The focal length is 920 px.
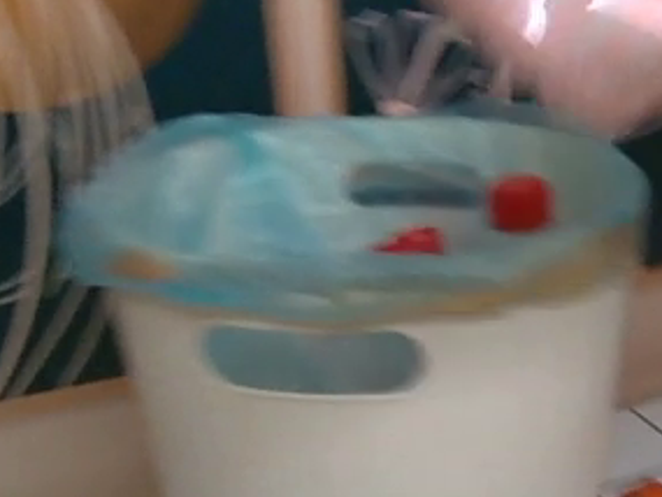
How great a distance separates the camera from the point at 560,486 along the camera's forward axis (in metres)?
0.410

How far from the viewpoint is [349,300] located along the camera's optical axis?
33.0 cm

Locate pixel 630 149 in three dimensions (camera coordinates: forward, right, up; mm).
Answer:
(767, 255, 85)

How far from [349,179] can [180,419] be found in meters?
0.228

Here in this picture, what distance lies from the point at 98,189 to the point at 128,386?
28.1 cm

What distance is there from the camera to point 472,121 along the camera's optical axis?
0.557 meters

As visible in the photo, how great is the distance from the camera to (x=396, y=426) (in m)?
0.359

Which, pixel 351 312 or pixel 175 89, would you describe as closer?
pixel 351 312

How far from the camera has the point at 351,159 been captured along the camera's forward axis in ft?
1.902

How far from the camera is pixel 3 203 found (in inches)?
25.11

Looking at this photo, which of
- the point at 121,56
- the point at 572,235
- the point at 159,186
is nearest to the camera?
the point at 572,235

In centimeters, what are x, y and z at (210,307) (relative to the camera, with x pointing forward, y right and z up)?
(34.9, -4.3, -2.2)

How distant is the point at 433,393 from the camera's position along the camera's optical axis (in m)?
0.354

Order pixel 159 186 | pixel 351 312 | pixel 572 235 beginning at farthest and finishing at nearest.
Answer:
pixel 159 186
pixel 572 235
pixel 351 312

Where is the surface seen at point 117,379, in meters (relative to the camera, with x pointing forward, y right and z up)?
(0.694, -0.153, -0.097)

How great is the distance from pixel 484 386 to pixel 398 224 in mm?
240

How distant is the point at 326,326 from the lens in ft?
1.105

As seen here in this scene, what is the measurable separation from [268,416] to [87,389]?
1.166 ft

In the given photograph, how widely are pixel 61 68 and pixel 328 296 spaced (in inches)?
14.24

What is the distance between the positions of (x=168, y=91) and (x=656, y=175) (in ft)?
1.356

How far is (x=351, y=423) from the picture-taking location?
1.179 ft

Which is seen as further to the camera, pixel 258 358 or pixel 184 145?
pixel 184 145
